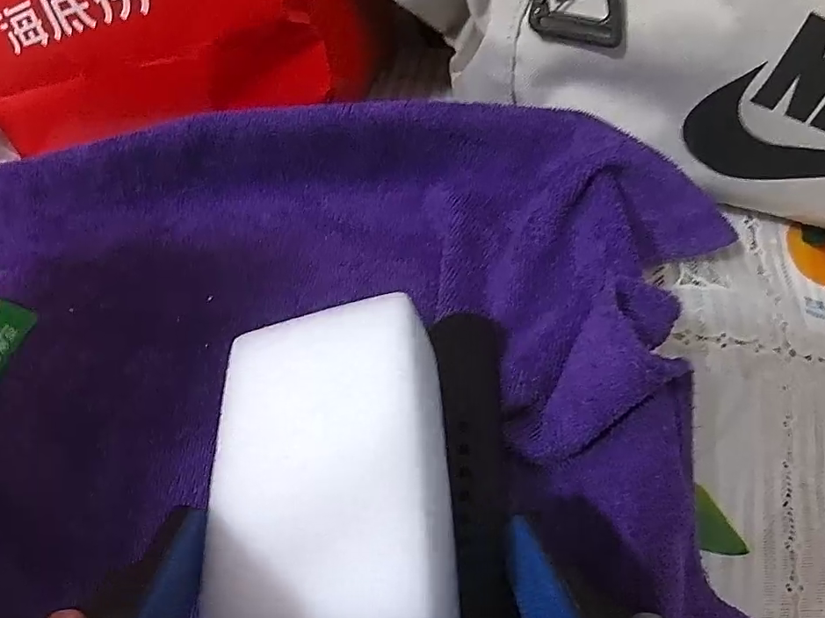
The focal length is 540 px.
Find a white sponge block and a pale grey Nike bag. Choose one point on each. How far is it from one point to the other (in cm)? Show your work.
White sponge block: pixel (329, 538), depth ≈ 10.0 cm
Pale grey Nike bag: pixel (734, 7), depth ≈ 10.9 cm
Difference across the image ≈ 19.3 cm
Depth difference = 10.9 - 10.0 = 0.9 cm
Straight-line distance = sqrt(difference across the image^2 + depth difference^2) = sqrt(19.3^2 + 0.9^2) = 19.3 cm
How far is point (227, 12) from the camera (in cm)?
17.3
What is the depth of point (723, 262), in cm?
16.9
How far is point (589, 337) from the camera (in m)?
0.12
